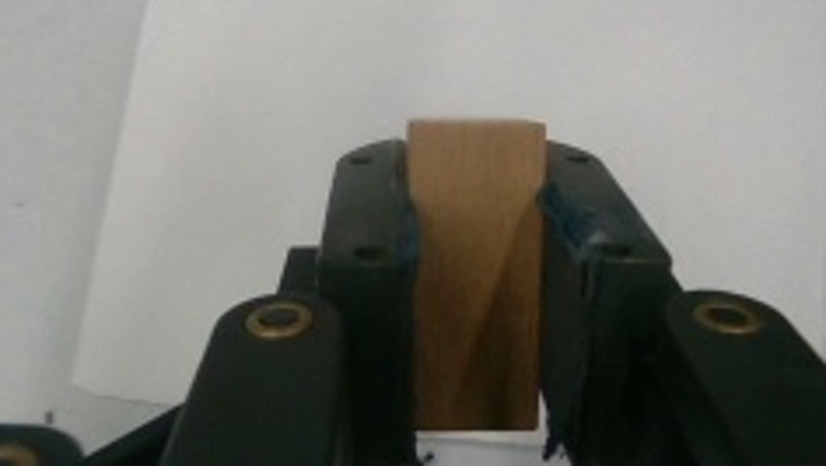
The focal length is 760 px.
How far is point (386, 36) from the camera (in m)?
0.17
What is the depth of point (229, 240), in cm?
15.8
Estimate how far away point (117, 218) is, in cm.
16.0
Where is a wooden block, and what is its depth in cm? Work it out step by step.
Location: (477, 159)
Endpoints: (476, 120), (476, 429)
Size in pixels = 429 - 120 = 309 px
True size ≈ 4.0 cm
Distance from the camera = focal length * true size / size in pixels = 760 * 4.0 / 309 = 9.8 cm
